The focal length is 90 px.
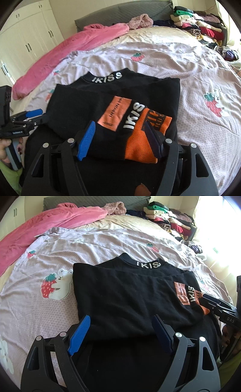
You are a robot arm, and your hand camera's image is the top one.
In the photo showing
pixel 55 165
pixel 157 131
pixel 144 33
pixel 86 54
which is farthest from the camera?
pixel 144 33

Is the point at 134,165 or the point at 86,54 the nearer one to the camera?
the point at 134,165

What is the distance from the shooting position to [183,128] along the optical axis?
12.8 cm

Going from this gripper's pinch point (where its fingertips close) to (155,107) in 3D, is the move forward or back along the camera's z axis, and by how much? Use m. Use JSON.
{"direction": "forward", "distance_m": 0.026}

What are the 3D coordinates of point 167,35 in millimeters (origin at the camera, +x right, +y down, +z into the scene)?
(417, -549, 584)

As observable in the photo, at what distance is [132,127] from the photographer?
0.14m

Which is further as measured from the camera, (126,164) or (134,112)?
(134,112)

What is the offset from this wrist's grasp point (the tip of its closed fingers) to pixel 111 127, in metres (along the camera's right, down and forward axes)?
(-0.016, 0.013, 0.026)

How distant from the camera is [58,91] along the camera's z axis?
0.861 feet

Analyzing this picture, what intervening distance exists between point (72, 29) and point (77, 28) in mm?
376

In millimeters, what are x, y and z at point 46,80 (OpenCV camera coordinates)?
(-528, -132, 502)

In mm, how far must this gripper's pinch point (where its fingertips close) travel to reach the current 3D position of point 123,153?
42

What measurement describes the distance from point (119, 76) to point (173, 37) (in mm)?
702

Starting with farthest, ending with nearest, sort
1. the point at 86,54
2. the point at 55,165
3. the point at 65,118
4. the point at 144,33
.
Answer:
the point at 144,33 > the point at 86,54 > the point at 65,118 > the point at 55,165

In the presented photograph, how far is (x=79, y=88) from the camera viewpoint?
26.2 cm

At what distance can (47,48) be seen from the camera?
158.0 cm

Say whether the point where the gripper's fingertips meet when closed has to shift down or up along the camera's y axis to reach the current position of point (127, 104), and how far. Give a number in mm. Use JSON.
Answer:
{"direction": "up", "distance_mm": 26}

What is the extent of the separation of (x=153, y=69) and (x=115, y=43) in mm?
531

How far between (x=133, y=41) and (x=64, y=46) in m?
0.87

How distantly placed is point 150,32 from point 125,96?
96.0 centimetres

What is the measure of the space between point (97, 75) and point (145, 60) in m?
0.18

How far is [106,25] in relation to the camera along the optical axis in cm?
145.6

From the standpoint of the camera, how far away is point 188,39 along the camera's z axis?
46.6 cm

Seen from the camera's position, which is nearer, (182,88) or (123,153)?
(123,153)

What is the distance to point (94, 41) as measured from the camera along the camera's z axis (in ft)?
2.33

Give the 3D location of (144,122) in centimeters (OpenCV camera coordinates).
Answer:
(3.9, 3.7, 14.0)

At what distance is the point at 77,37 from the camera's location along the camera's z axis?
0.76 metres
